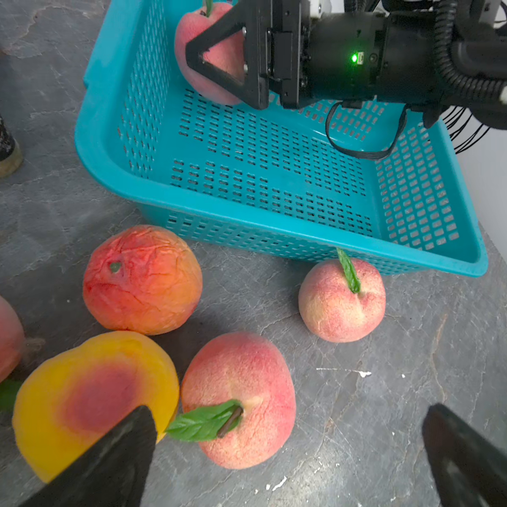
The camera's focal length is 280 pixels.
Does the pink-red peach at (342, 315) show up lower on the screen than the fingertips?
no
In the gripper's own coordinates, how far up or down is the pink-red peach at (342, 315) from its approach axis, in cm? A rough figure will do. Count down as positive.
6
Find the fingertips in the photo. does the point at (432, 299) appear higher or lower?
higher
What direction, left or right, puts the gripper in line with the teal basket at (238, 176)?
left
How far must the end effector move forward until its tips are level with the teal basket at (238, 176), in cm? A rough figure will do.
25
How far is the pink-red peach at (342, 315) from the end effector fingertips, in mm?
145
